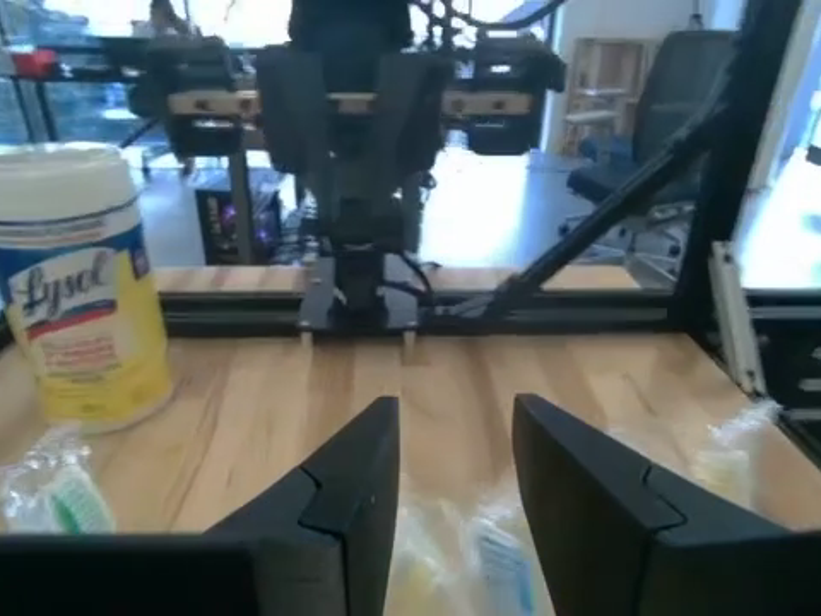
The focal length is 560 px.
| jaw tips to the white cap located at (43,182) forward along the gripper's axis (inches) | 10.9 |
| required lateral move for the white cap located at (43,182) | left |
